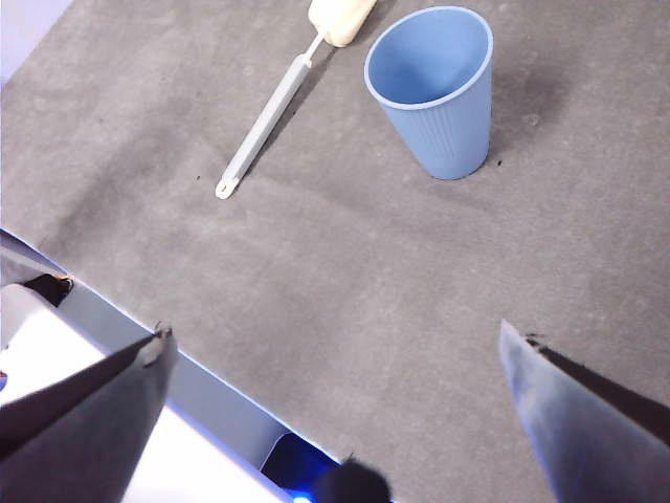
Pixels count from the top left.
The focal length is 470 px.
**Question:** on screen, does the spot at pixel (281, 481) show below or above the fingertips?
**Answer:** below

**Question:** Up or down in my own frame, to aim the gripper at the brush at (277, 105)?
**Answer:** up

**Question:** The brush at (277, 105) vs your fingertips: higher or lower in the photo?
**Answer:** higher

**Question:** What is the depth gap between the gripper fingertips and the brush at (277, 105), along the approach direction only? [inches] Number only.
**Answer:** 15.0

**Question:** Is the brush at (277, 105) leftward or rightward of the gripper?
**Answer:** left

